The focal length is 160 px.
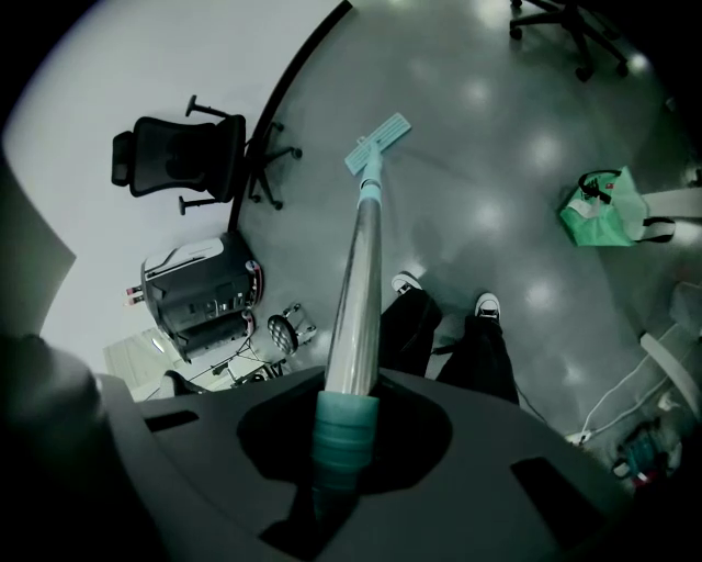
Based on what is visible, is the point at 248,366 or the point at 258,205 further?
the point at 248,366

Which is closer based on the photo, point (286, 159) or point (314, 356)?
point (286, 159)

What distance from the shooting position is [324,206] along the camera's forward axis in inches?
37.41

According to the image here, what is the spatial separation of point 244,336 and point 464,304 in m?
2.720

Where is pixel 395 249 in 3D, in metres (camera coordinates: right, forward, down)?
(0.217, 0.783, -0.157)

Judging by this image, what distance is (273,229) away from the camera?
1.291m

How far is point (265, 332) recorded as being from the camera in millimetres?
1935

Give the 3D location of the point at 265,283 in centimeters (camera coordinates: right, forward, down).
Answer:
(-86.6, 158.5, 1.8)

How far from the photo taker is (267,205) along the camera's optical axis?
1.270 metres

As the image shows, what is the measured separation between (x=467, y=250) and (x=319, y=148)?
3.291 feet

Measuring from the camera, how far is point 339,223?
0.920 meters

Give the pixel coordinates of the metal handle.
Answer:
(357, 280)

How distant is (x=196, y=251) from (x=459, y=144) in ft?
6.791

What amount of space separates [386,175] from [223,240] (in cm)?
170.3

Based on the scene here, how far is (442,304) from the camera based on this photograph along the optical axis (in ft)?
2.359

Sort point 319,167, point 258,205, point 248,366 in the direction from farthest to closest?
point 248,366 > point 258,205 > point 319,167

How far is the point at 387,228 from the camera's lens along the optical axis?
0.775m

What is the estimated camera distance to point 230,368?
246.2cm
